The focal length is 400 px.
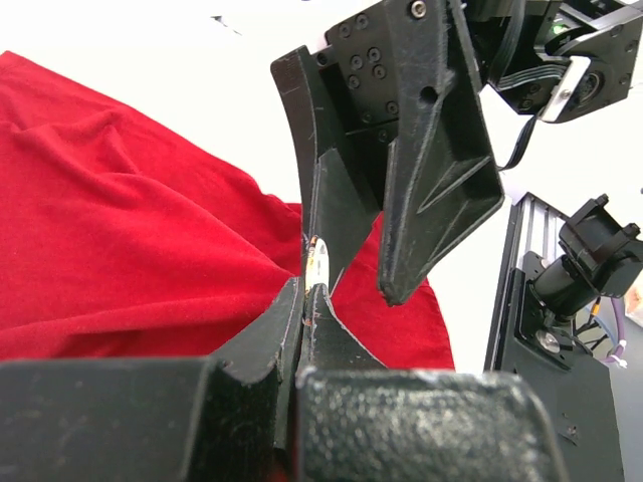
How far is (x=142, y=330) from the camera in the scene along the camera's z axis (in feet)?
0.953

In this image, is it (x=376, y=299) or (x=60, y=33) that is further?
(x=60, y=33)

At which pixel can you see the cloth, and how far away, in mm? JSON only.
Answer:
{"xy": [121, 241], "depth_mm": 337}

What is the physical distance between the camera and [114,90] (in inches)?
19.44

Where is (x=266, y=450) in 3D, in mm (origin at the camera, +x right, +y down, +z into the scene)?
(-8, 33, 63)

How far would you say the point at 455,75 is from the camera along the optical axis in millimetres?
160

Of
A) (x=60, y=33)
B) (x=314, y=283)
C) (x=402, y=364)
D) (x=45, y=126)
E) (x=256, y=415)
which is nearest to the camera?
(x=256, y=415)

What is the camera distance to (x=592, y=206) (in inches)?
17.02

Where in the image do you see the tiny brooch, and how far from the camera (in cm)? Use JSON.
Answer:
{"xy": [319, 260], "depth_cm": 16.1}

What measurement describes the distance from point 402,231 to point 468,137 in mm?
59

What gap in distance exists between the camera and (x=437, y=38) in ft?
0.478

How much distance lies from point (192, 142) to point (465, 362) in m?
0.392

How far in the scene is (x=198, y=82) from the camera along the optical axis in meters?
0.589

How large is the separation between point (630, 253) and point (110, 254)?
49.5 centimetres

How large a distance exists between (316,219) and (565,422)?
1.195 feet

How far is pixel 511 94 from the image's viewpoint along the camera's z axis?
0.771 feet

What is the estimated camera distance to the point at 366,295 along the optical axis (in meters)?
0.400

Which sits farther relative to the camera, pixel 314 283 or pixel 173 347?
pixel 173 347

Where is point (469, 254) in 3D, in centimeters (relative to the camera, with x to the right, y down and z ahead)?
(20.2, 1.2, 52.9)
